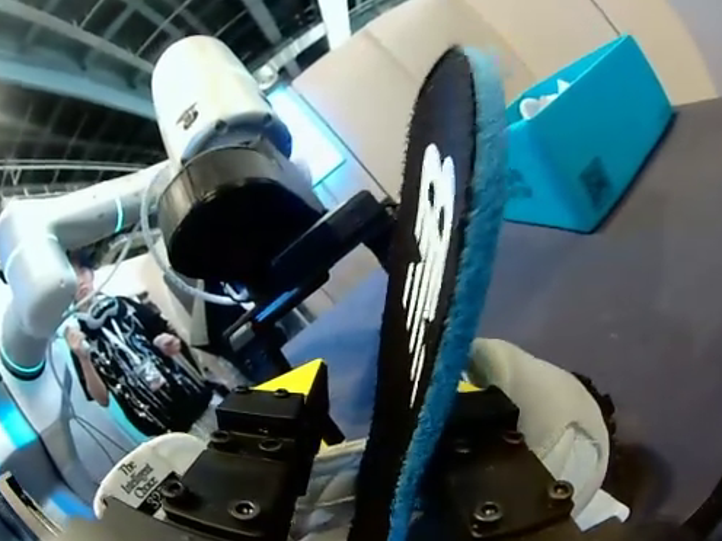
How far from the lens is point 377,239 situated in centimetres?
16.2

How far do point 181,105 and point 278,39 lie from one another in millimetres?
5970

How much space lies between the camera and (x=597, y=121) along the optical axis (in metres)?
0.23

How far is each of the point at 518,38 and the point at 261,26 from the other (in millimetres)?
4473

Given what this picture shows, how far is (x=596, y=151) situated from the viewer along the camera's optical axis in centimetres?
24.1

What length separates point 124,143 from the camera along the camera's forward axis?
13.014 feet

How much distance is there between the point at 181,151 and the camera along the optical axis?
17.0cm

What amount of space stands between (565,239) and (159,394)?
1.41 meters

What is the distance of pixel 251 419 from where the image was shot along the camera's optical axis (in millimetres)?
77

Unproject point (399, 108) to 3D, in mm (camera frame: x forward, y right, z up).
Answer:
(1753, 244, 1033)

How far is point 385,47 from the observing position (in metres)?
1.64

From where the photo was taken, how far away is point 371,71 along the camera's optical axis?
1691 millimetres

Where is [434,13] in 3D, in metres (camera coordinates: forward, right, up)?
(1.534, 0.505, 1.780)

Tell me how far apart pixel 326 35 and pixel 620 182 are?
5844 millimetres

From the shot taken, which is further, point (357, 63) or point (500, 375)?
point (357, 63)

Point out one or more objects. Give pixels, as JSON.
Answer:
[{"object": "white logo", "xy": [428, 287]}]

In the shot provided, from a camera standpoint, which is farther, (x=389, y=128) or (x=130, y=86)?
(x=130, y=86)

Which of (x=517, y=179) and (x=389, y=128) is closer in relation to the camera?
(x=517, y=179)
